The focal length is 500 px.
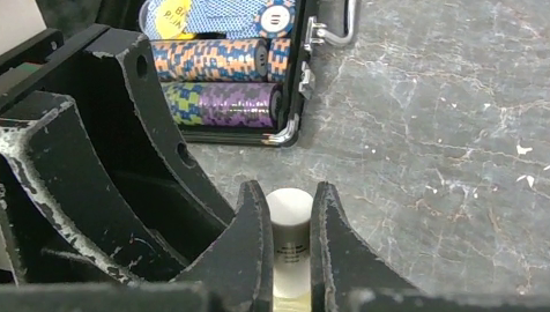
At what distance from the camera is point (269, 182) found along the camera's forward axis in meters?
0.45

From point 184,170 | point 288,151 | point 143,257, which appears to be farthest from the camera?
point 288,151

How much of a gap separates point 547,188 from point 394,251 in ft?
0.41

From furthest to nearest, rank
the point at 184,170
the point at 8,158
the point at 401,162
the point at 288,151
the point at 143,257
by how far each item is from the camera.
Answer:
the point at 288,151 → the point at 401,162 → the point at 184,170 → the point at 143,257 → the point at 8,158

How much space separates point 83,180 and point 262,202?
4.3 cm

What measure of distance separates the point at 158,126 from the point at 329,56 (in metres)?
0.33

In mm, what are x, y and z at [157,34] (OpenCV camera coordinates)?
(-117, -123, 503)

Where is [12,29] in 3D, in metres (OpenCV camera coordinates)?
(-0.069, -0.033, 0.134)

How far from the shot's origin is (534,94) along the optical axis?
0.39 metres

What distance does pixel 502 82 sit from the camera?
0.40m

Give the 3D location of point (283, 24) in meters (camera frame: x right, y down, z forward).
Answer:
(0.008, -0.120, 0.452)

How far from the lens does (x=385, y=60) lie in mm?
442

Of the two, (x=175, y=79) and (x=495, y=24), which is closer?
(x=495, y=24)

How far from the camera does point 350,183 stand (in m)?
0.42

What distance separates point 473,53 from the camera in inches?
16.43

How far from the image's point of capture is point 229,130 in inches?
17.49

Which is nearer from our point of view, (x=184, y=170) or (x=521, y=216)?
(x=184, y=170)

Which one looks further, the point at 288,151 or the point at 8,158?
the point at 288,151

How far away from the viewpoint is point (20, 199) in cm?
11.3

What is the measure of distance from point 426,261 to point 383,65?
17.5 cm

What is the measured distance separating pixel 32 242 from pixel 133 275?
2.5cm

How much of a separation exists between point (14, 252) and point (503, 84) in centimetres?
38.6

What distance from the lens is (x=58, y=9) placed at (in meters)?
0.49
